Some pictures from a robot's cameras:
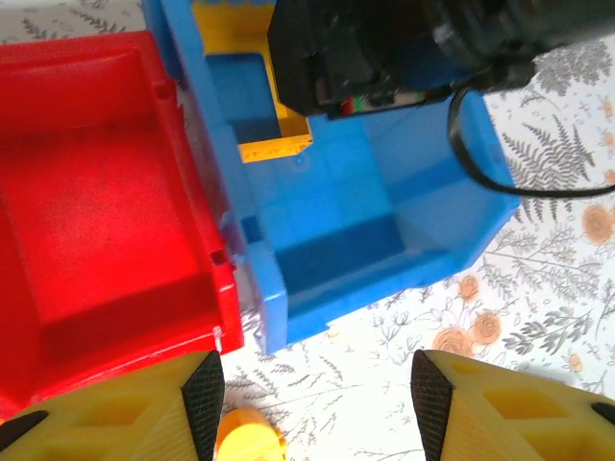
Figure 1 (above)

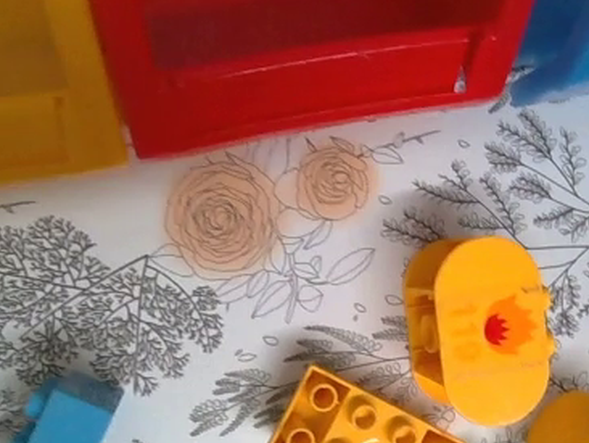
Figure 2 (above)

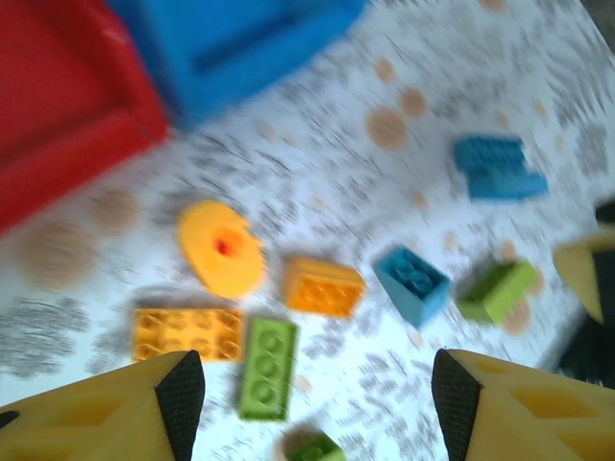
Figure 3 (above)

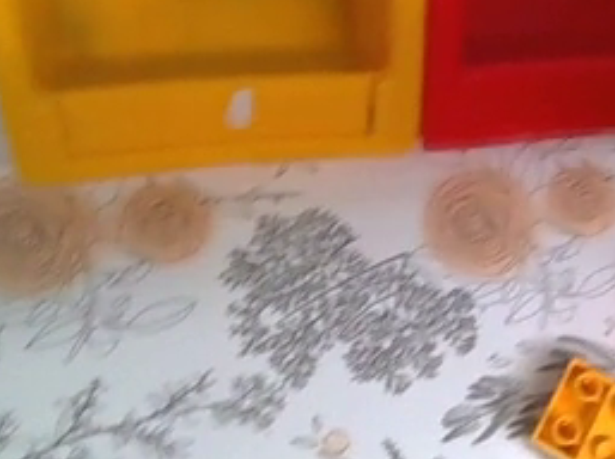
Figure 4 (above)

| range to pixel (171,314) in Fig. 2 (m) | 0.217 |
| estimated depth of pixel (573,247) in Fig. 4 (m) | 0.328 |
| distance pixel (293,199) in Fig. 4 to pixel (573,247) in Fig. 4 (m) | 0.101 |
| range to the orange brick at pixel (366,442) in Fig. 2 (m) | 0.205 |
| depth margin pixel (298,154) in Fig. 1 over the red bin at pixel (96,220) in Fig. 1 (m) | 0.047 |
